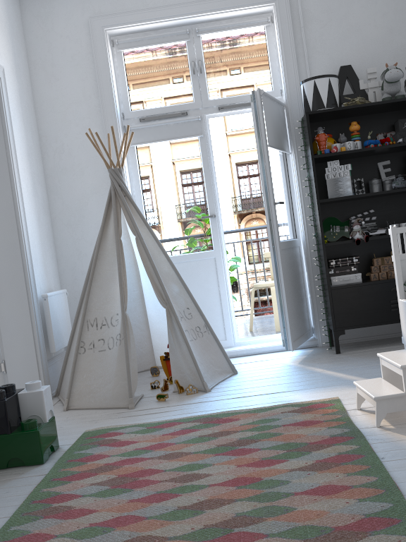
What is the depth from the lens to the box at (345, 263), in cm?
448.9
